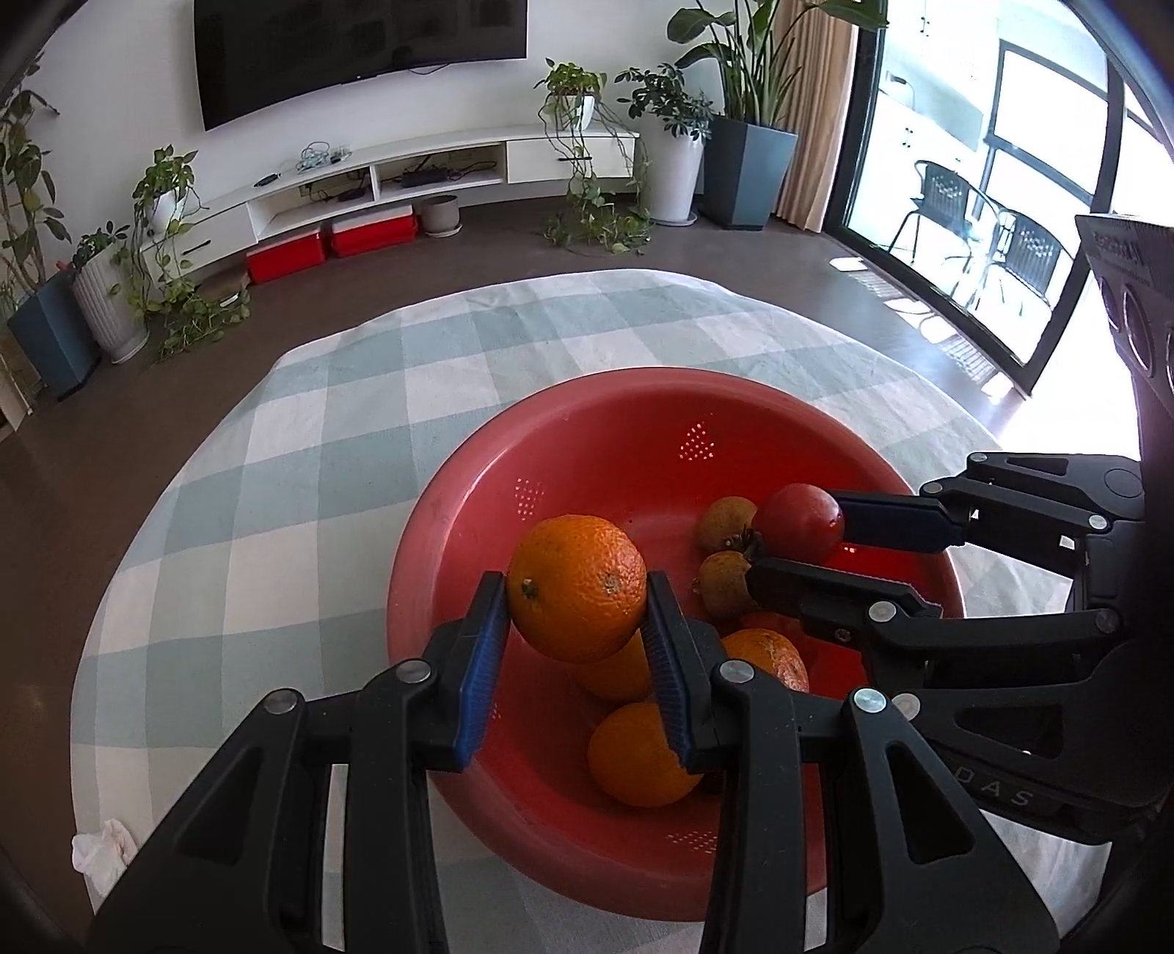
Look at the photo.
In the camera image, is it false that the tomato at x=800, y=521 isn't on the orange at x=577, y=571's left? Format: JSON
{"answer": "no"}

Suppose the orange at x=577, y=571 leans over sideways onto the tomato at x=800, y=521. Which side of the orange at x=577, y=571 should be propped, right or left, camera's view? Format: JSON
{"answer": "right"}

